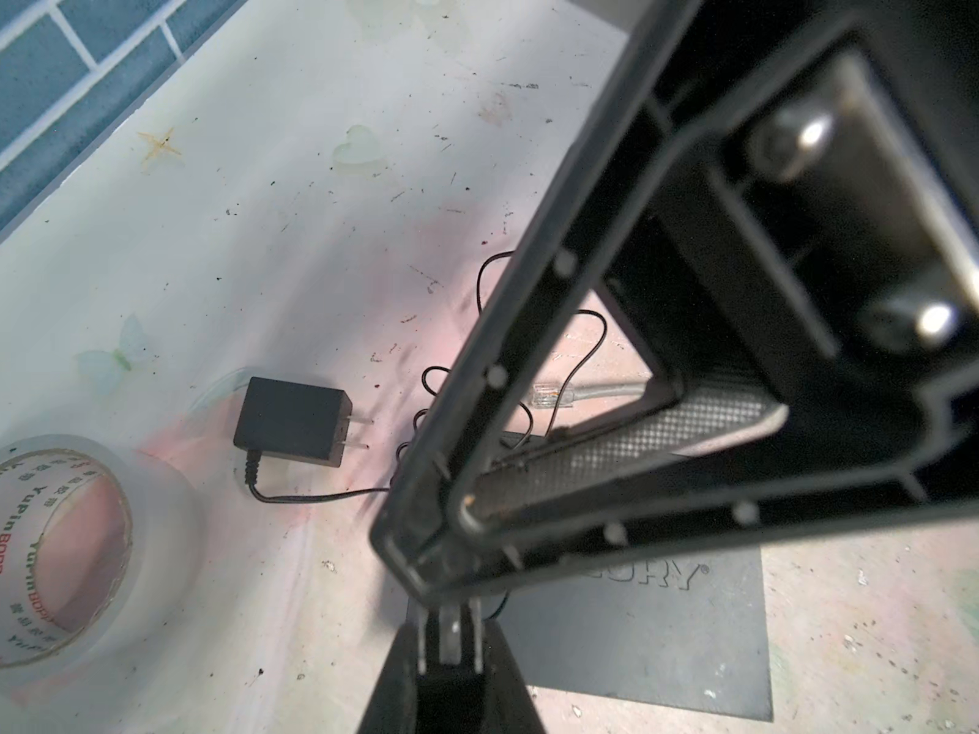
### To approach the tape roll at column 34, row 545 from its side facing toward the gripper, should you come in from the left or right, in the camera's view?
right

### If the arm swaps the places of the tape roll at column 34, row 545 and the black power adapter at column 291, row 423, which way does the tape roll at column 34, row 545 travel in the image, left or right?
right

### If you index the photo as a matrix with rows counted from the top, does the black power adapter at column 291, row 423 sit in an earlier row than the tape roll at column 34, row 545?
yes

